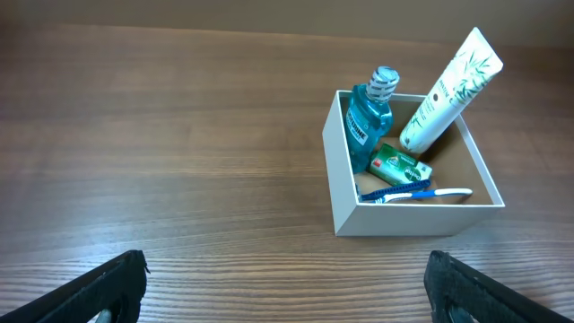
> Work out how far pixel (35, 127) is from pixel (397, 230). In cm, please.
Looks like 56.8 centimeters.
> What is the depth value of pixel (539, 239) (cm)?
Roughly 44.1 centimeters.
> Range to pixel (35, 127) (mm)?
Roughly 452 millimeters.
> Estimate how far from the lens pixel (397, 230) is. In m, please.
Pixel (397, 230) sits about 0.397 meters away.
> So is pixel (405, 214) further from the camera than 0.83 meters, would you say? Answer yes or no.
No.
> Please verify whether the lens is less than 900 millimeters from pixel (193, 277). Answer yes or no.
Yes.
